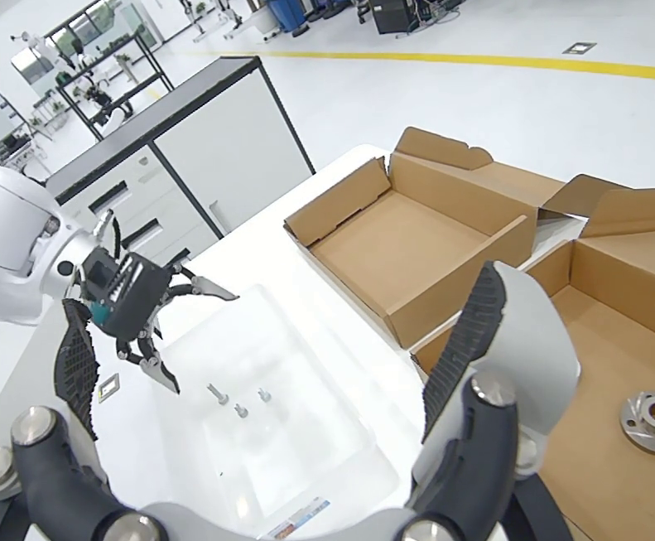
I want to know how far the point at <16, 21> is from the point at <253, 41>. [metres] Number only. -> 2.88
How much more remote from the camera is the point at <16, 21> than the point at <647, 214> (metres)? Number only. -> 3.82
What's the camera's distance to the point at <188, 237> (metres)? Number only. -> 1.22
